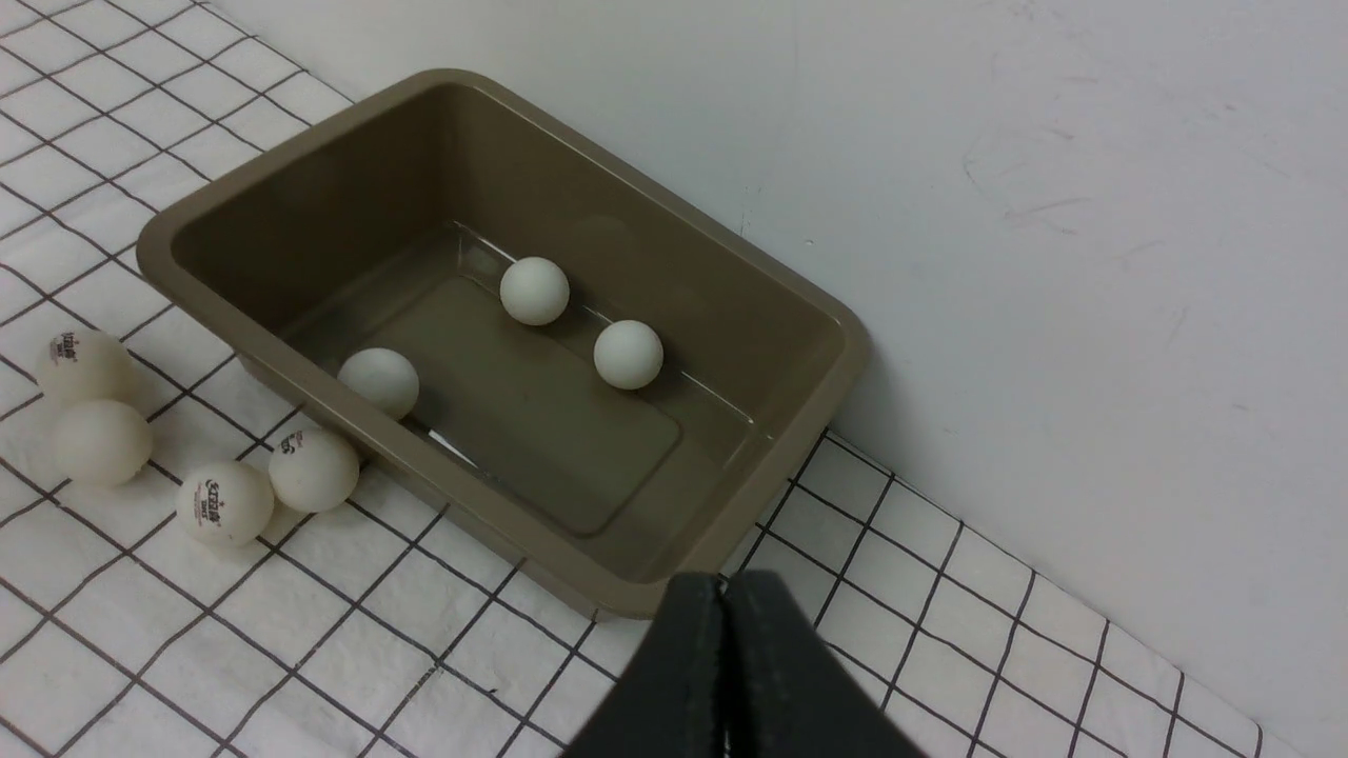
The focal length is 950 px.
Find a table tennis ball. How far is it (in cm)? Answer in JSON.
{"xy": [629, 351], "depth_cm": 53.7}
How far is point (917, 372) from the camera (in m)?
0.522
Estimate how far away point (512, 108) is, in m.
0.540
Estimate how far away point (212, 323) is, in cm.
41.2
